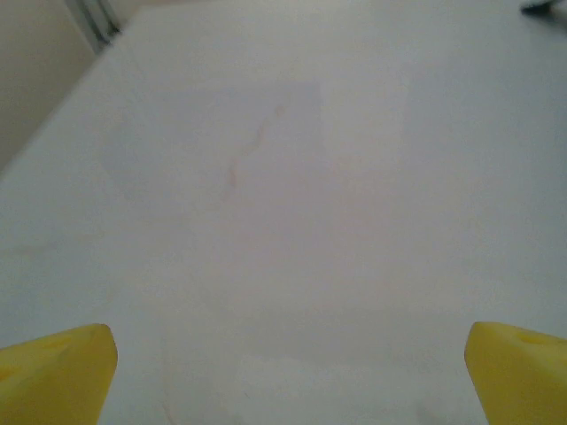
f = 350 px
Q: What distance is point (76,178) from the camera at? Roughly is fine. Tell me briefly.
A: The photo places point (76,178) at a depth of 25 centimeters.
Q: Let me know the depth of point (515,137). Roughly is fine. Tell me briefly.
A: Point (515,137) has a depth from the camera of 20 centimeters.
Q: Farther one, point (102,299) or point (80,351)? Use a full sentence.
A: Of point (102,299) and point (80,351), the more remote from the camera is point (102,299).
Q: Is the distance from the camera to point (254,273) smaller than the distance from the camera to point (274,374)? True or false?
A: False
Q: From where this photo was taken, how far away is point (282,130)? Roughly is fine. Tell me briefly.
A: The camera is separated from point (282,130) by 24 centimeters.
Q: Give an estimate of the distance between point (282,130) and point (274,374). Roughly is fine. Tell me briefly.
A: The distance from point (282,130) to point (274,374) is 16 centimeters.
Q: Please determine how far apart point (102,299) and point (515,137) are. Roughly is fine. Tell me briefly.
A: distance from point (102,299) to point (515,137) is roughly 25 centimeters
